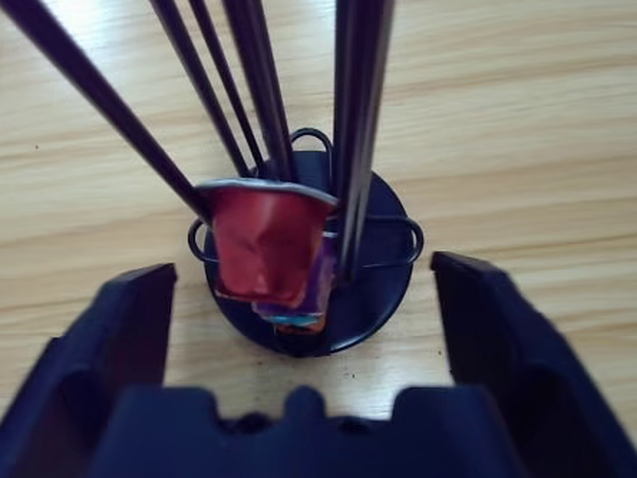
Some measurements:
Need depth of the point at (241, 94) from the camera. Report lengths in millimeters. around 258 millimeters
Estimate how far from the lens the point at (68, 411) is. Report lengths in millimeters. around 72 millimeters
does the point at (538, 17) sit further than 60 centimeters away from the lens no
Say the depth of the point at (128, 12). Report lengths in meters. around 0.274 meters
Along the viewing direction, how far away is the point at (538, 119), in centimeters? around 24.7 centimeters
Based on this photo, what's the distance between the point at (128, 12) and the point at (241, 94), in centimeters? around 9.3 centimeters
